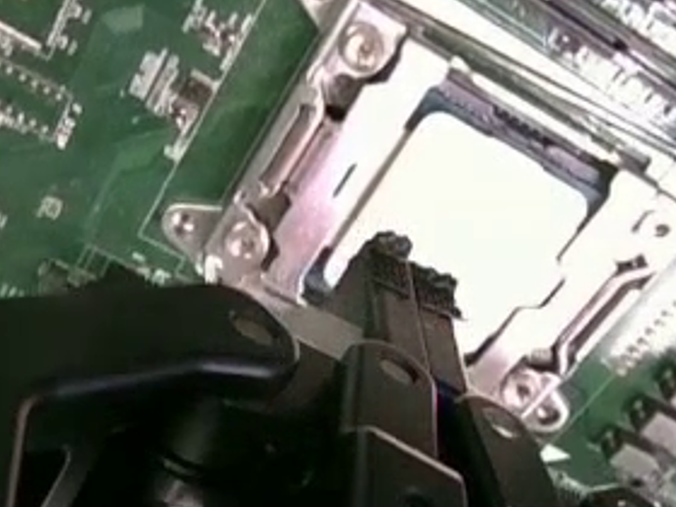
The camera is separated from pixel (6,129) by 19 cm.
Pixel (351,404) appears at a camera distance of 11 cm.
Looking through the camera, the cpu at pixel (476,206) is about 19 cm away.
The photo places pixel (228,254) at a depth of 20 cm.
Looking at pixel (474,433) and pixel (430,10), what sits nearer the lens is pixel (474,433).
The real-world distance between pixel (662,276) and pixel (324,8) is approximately 9 cm.
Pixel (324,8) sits 18 cm from the camera.
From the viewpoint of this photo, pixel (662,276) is 20 cm away.
